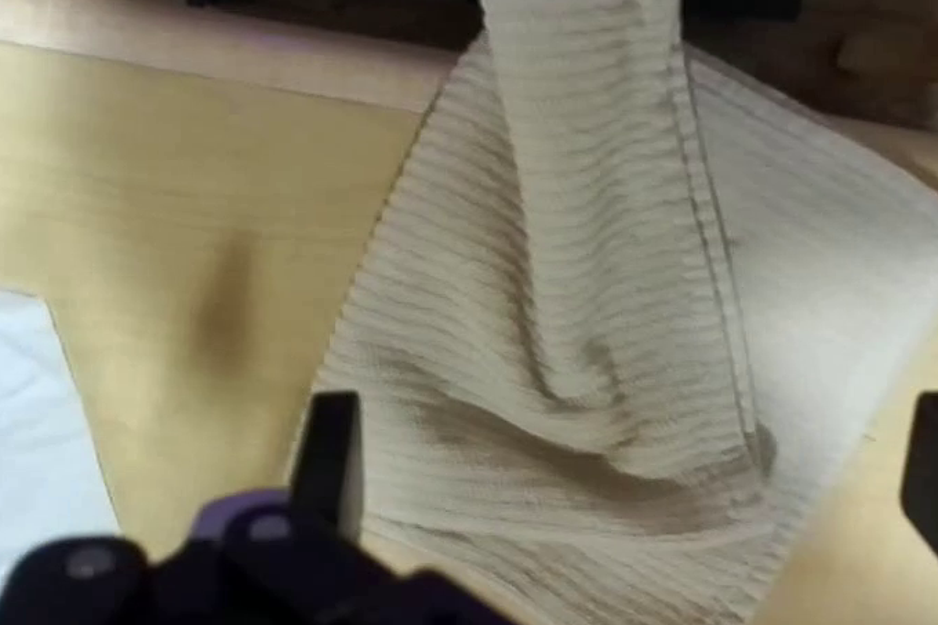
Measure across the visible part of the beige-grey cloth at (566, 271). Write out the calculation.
Actual size ≈ 19.3 cm
Edge pixels: (398, 182), (861, 427)
Size in pixels = √((861 - 398)² + (427 - 182)²) = 524 px
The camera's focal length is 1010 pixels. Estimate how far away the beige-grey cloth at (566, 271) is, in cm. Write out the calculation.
Distance = focal length · actual size / size in pixels = 1010 · 19.3 / 524 = 37.2 cm
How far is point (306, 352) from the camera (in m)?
0.391
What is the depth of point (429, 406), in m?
0.364
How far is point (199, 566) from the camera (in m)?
0.116
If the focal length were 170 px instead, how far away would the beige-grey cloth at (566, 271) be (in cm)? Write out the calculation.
Distance = focal length · actual size / size in pixels = 170 · 19.3 / 524 = 6.3 cm
